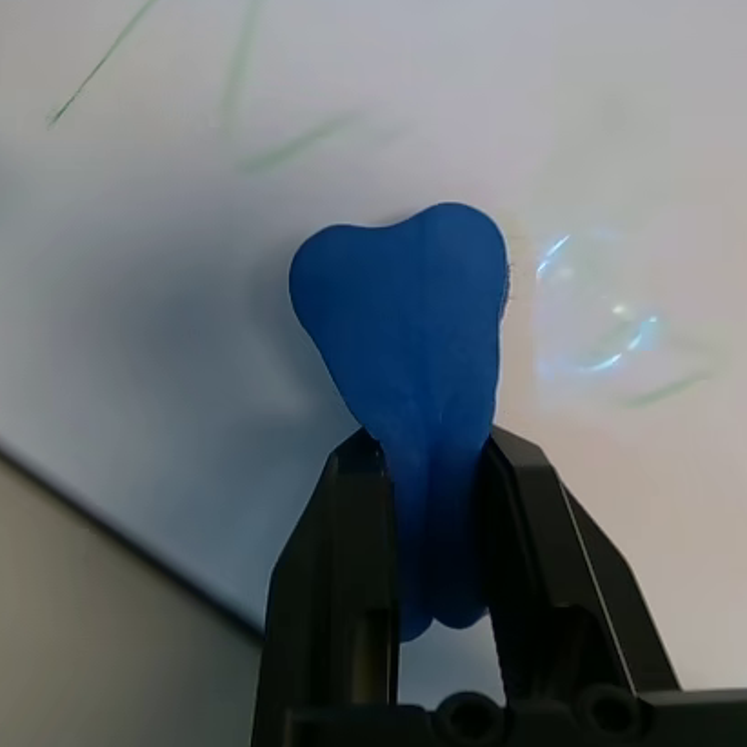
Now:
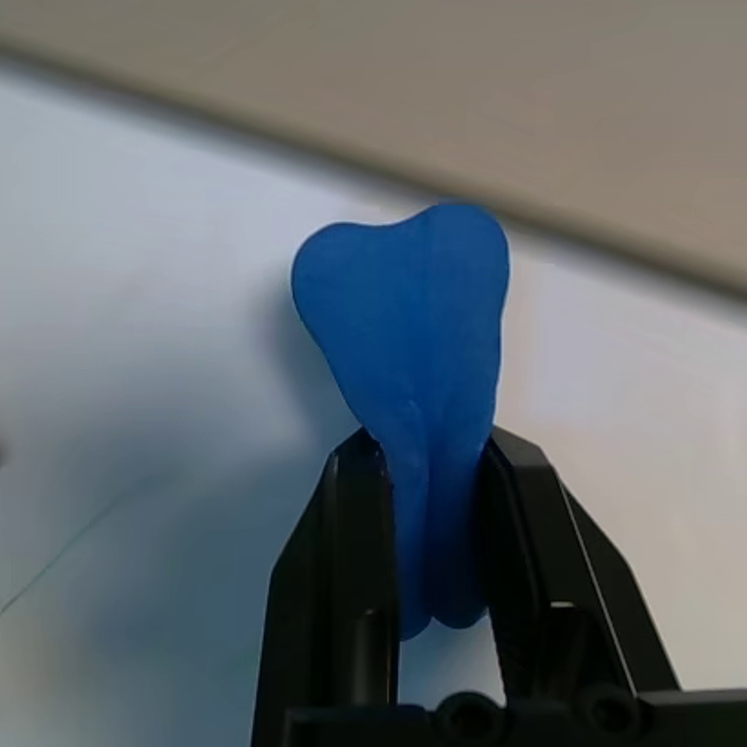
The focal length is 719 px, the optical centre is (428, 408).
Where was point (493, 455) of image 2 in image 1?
on the gripper
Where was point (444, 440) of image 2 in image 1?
moved
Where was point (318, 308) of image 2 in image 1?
moved
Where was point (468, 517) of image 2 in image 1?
moved
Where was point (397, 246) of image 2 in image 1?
moved
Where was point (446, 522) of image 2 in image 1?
moved
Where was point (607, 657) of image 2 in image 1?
on the gripper
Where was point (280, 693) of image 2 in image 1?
on the gripper
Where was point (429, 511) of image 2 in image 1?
moved
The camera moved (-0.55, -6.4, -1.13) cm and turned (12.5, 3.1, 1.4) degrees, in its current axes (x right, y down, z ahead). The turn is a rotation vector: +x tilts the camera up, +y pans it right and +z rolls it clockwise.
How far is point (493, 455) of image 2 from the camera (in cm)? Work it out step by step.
Match in image 1: it moves with the camera, so can't triangulate
Estimated depth ≈ 11.8 cm
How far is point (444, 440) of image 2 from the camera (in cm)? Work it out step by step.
Match in image 1: it moved, so can't triangulate
Estimated depth ≈ 11.9 cm
